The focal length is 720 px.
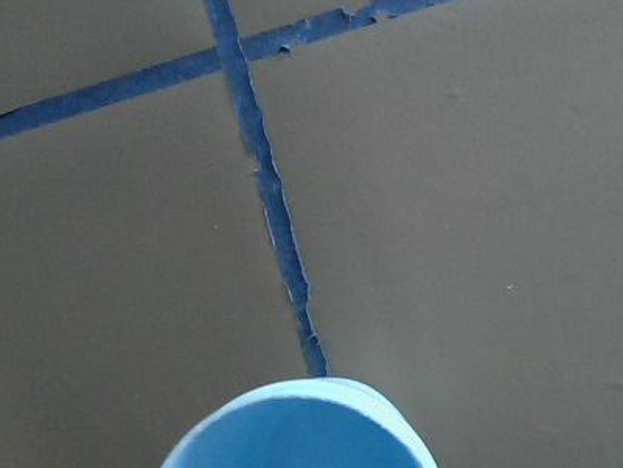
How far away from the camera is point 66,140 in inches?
11.75

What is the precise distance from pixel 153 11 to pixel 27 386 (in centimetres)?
15.8

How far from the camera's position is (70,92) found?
0.982 feet

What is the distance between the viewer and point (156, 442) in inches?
11.28

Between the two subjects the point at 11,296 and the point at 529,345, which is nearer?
the point at 529,345

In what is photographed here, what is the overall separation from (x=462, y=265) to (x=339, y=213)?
0.052 m

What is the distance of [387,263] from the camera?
280 millimetres

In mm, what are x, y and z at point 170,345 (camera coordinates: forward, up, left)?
(288, -44, 55)

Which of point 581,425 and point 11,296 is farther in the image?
point 11,296

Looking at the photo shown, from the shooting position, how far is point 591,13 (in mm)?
276

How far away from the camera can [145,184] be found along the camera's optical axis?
29.3 centimetres

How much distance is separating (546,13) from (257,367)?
180mm

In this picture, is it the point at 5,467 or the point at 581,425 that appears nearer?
the point at 581,425

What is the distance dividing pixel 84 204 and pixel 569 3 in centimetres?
20.8

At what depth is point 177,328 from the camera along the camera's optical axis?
0.288m

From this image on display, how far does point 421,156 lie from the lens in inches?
11.05

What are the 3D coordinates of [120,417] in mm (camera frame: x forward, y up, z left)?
(289, -72, 75)

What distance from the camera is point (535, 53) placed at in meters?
0.278

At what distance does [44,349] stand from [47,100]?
3.92 inches

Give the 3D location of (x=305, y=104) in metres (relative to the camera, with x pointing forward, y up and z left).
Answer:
(0.288, 0.051, 0.002)

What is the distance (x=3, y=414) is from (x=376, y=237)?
0.536ft
